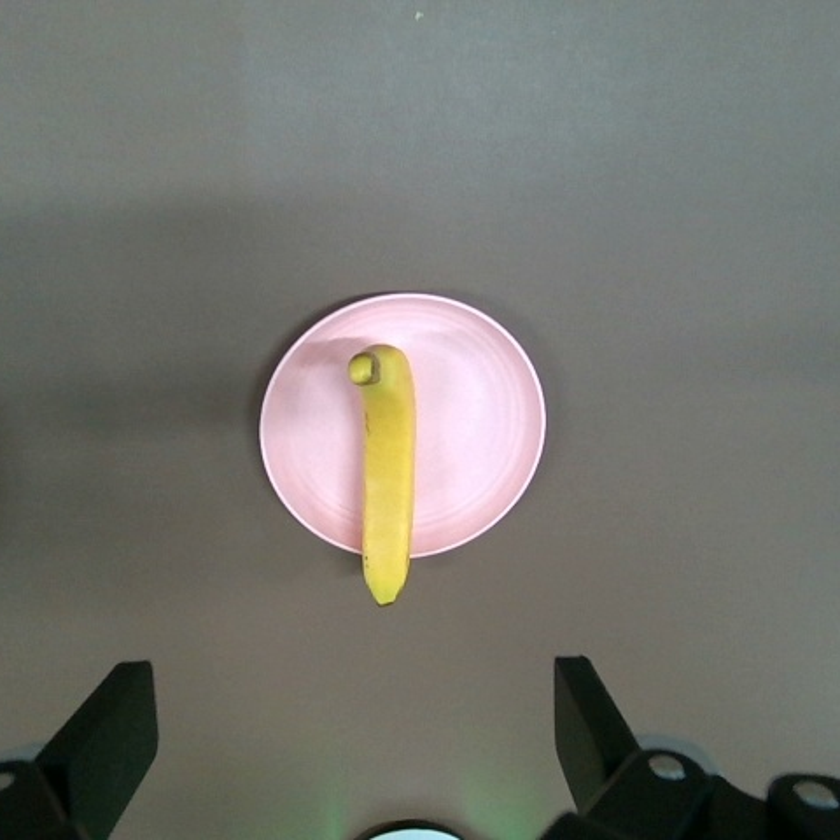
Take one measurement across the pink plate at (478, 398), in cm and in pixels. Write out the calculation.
Actual size ≈ 19.6 cm
Edge pixels: (261, 425), (545, 425)
Size in the image = 545 − 261 = 284 px
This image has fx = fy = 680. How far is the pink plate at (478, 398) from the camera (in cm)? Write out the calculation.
Depth = focal length × actual size / size in the image = 680 × 19.6 / 284 = 46.9 cm
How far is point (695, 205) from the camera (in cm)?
44.8
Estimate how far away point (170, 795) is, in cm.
60.0
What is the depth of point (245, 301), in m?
0.446
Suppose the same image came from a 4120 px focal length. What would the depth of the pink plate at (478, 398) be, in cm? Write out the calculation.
Depth = focal length × actual size / size in the image = 4120 × 19.6 / 284 = 284.3 cm
